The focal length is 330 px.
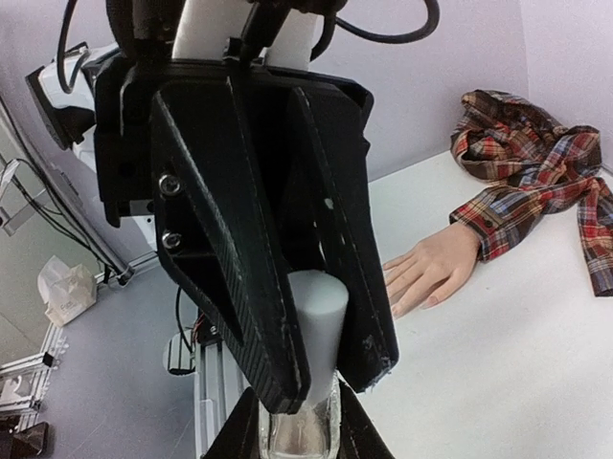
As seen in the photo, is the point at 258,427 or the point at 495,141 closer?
the point at 258,427

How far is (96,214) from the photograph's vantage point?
616 mm

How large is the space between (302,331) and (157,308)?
0.595m

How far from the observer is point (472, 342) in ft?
1.131

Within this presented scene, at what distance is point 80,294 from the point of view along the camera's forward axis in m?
0.644

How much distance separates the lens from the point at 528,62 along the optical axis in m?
0.574

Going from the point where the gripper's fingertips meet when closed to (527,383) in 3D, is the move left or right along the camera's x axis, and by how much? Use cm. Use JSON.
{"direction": "right", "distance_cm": 25.0}

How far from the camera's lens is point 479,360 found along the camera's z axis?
1.066 feet

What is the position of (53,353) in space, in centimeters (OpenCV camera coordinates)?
(-57.1, 28.6, 58.1)

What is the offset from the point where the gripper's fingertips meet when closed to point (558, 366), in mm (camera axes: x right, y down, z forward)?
(292, 104, 178)

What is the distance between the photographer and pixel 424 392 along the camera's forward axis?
324 millimetres

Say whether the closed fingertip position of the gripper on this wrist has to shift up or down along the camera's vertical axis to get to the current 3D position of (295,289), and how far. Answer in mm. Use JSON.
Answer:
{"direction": "up", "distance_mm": 39}

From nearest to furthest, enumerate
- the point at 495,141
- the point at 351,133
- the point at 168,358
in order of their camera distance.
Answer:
the point at 351,133, the point at 168,358, the point at 495,141

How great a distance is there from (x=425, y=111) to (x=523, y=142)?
21.4 cm

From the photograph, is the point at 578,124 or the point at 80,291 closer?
the point at 578,124

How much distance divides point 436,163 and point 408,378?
0.454 metres

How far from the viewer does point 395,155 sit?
2.180 ft

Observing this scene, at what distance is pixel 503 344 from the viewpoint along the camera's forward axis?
325mm

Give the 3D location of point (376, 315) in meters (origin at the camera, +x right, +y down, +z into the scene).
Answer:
(0.015, 0.017, 0.062)

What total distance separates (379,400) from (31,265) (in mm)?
854

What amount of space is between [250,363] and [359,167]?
0.176 ft

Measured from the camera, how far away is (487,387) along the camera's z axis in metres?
0.297

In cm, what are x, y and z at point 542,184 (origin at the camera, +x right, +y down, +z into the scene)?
(38.9, -7.4, 42.7)

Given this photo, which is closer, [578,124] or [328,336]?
[328,336]

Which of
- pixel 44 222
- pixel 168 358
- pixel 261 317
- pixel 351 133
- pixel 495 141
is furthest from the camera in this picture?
pixel 44 222

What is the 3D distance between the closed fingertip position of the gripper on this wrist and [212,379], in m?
0.381

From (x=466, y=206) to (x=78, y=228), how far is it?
0.737 m
